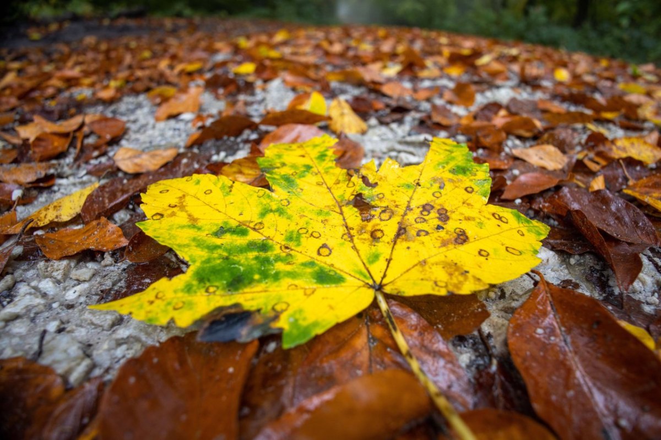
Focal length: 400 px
Question: Along the viewing direction, how far away is the orange leaf at (82,239)? (Unit: inches) Just the number.
Answer: 7.1

